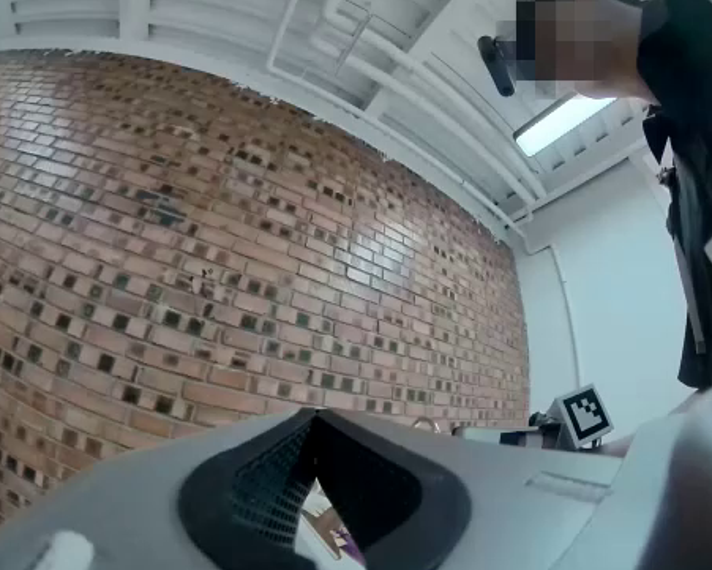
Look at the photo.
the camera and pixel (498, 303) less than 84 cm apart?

no

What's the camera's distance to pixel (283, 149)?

about 99.6 cm

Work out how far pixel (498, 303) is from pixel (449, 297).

about 59.5 cm

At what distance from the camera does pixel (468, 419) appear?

about 111.1 cm

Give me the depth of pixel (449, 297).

about 129.3 cm

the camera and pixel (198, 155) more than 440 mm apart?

yes

